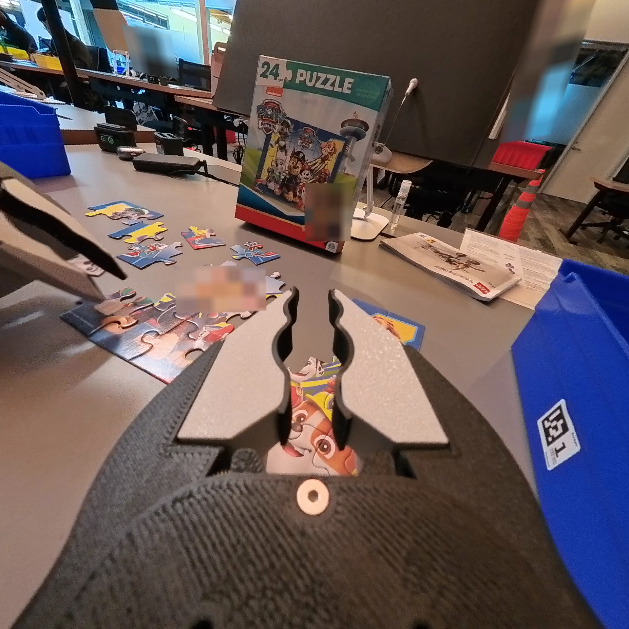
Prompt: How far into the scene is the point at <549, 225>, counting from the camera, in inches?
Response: 148.2 inches

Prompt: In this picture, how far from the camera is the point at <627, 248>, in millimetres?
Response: 3376 millimetres

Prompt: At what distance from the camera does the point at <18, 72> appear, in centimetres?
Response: 274.3 centimetres

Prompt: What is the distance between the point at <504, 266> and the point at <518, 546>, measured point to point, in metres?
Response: 0.545 metres

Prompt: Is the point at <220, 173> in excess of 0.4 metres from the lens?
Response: Yep

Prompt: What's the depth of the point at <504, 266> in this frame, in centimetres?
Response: 47.8 centimetres

